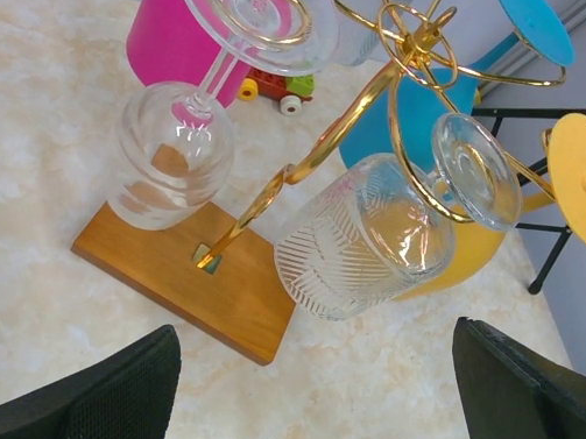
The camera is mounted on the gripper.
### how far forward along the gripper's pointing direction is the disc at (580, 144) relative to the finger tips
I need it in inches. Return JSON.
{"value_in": 5.3}

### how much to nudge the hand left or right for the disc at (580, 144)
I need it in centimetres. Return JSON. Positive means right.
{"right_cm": 13.4}

